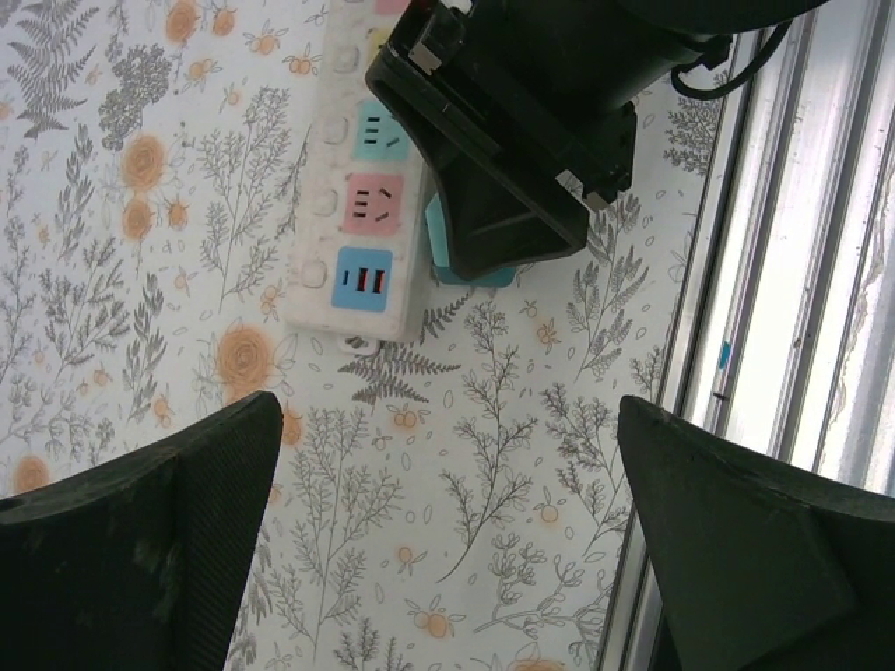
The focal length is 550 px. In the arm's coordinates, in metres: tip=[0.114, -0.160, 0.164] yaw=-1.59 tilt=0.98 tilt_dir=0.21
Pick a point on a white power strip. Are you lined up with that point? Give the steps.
White power strip: pixel (358, 273)
Where the gripper would land if lowered vertically: (545, 389)
Gap right in the picture: about -0.097 m
Gap up in the picture: about 0.065 m
Picture right, in the arm's axes = (cos(yaw), sin(yaw)) = (cos(-1.59), sin(-1.59)) = (-0.019, -1.000)
Picture up, in the arm's axes = (-sin(yaw), cos(yaw)) = (1.000, -0.019)
Move = gap right * picture right + gap up * picture up = -0.097 * (-0.019, -1.000) + 0.065 * (1.000, -0.019) = (0.067, 0.096) m
New position = tip + move = (0.114, -0.160) + (0.067, 0.096) = (0.181, -0.064) m
Length of the move = sqrt(0.067^2 + 0.096^2) = 0.117 m
Lined up (within 0.02 m)? 0.117 >= 0.02, so no
